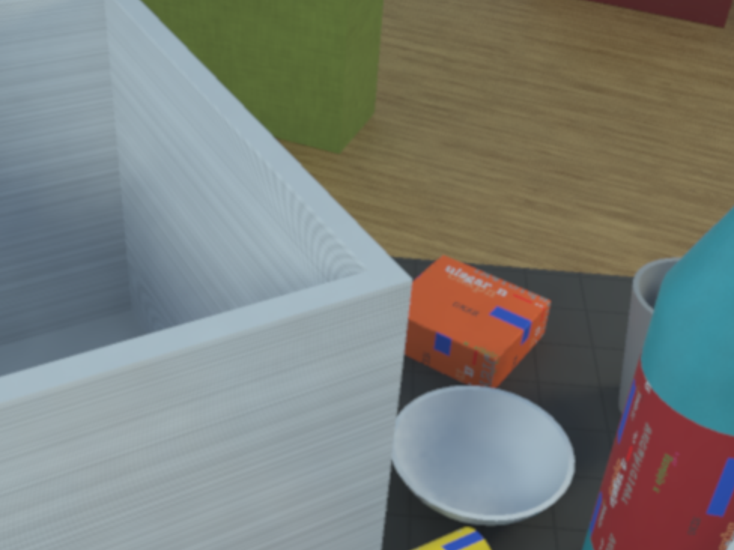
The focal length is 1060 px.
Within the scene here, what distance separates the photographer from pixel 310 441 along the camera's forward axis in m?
0.39

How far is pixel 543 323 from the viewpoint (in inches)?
27.07

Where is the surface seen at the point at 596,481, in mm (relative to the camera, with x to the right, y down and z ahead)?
(129, 117, 595)

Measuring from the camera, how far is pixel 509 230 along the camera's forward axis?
80.17 inches

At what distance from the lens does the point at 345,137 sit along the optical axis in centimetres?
222.6

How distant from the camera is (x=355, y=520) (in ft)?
1.41

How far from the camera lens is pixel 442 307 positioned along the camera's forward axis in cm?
66.7

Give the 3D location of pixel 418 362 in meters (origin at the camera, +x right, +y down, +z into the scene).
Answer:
(0.033, 0.056, 0.667)

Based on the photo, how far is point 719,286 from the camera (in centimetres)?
39.9

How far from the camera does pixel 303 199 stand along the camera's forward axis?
0.40m

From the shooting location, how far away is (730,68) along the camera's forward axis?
8.882 feet

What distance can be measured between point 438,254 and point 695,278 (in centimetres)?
154.7

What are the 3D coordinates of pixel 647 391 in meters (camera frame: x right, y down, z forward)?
(0.117, 0.048, 0.439)
